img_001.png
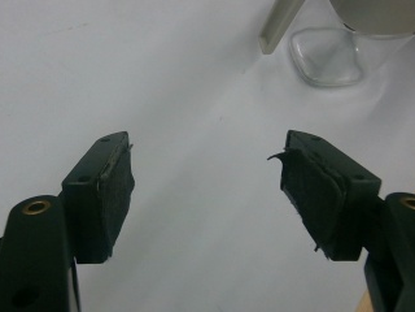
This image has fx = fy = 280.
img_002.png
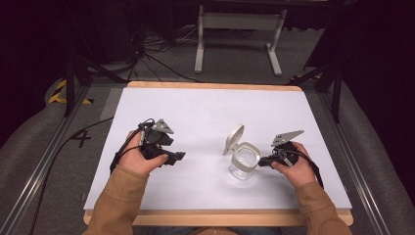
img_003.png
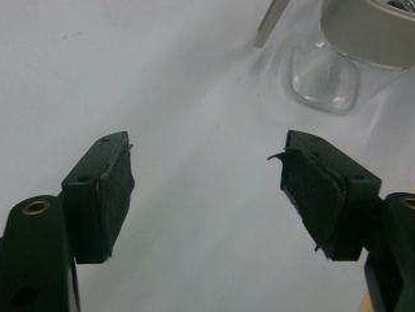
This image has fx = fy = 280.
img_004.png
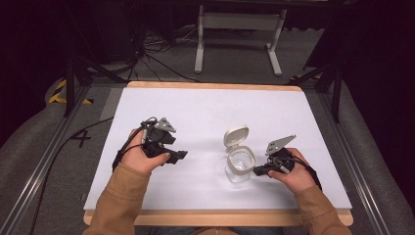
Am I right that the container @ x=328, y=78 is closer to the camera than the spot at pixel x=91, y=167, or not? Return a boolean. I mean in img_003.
False
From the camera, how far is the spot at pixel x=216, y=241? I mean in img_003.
Approximately 20.9 centimeters
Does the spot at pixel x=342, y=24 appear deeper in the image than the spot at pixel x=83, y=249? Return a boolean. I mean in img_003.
True
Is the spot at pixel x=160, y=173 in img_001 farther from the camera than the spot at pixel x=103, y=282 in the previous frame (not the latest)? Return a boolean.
True
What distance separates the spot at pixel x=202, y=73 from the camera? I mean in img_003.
Approximately 26.2 centimeters
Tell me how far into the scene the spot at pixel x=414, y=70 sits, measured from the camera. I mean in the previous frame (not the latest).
Approximately 30.0 centimeters
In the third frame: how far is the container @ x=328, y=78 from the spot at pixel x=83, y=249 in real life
Approximately 27.3 centimeters
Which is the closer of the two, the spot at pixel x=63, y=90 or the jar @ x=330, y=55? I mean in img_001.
The spot at pixel x=63, y=90
